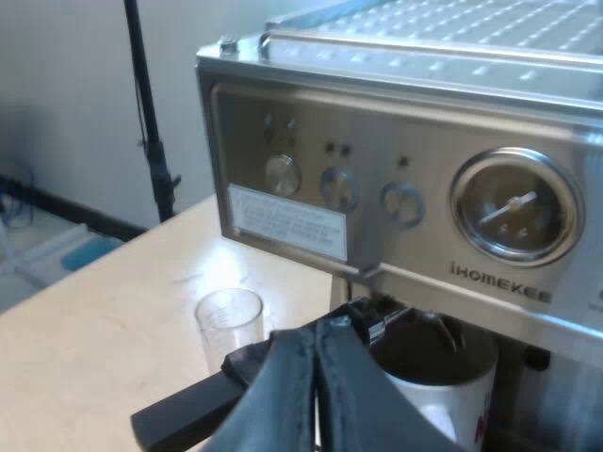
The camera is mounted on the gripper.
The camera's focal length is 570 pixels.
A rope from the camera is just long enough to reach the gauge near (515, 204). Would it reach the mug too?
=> No
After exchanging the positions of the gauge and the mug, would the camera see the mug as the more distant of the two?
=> No
